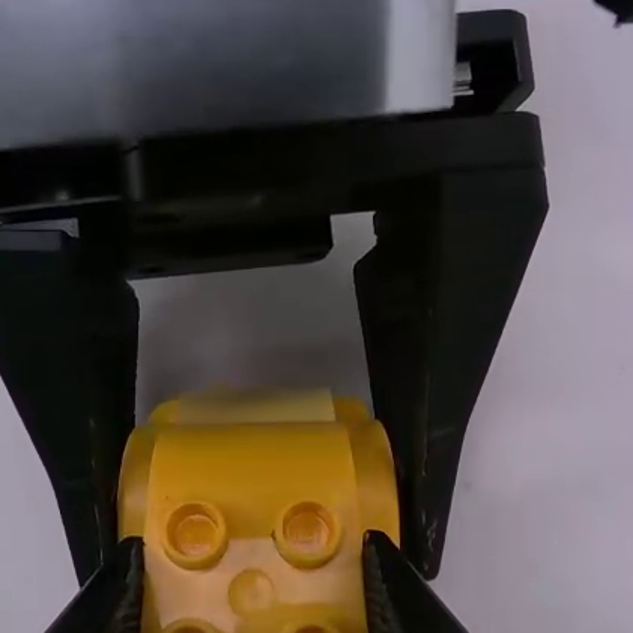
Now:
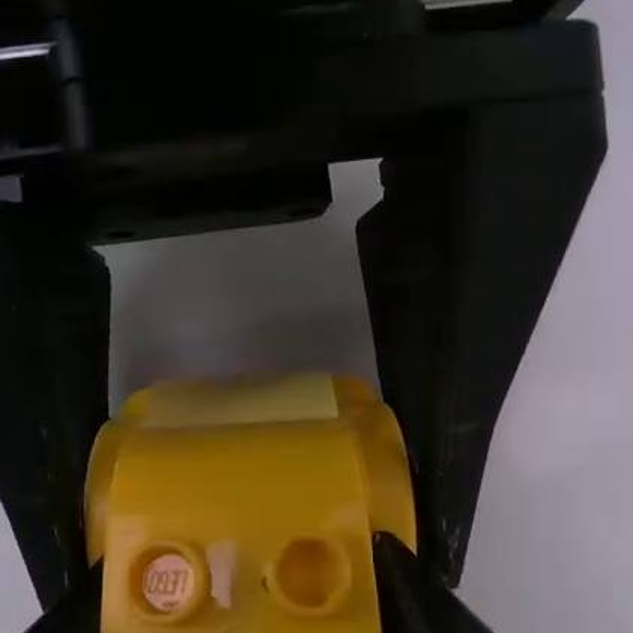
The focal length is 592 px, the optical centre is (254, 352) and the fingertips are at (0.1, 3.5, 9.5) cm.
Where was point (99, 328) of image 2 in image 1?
[130, 350]
